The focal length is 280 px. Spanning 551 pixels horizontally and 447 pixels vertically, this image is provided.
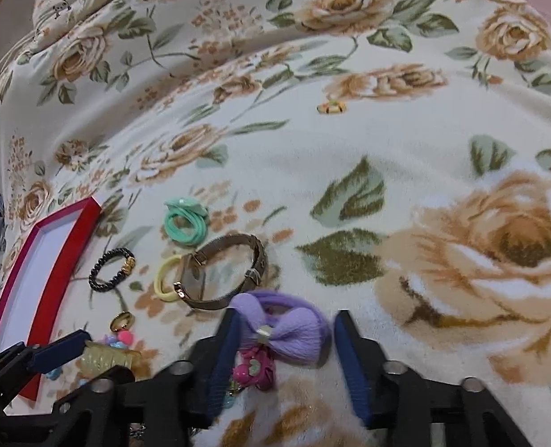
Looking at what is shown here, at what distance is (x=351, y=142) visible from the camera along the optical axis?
0.723ft

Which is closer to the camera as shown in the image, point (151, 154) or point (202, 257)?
point (202, 257)

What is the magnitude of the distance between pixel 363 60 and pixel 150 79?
412 mm

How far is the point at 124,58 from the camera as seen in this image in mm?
445

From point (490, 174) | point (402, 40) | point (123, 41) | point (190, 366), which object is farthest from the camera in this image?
point (123, 41)

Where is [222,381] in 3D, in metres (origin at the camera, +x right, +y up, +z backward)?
(-0.017, -0.049, -0.074)

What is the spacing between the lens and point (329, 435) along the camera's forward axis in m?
0.089

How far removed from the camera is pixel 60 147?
1.632 feet

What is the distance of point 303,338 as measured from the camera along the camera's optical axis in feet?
0.361

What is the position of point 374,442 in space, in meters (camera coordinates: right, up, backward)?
(0.041, -0.091, -0.081)

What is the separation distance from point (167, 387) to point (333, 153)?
20.3 centimetres

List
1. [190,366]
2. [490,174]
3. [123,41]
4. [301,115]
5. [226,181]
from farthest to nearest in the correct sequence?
[123,41], [301,115], [226,181], [490,174], [190,366]

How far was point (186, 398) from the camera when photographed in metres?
0.061

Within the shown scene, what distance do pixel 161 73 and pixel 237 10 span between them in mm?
199

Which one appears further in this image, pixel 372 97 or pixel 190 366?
pixel 372 97

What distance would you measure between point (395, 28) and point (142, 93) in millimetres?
512

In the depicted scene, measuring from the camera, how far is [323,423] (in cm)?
9.3

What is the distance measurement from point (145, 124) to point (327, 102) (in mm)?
370

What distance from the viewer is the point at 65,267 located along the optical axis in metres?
0.267

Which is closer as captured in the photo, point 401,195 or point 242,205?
point 401,195

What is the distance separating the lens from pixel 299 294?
0.481 ft

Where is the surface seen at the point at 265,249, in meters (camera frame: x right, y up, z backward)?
(-0.007, -0.017, -0.180)

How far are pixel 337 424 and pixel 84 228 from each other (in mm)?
370
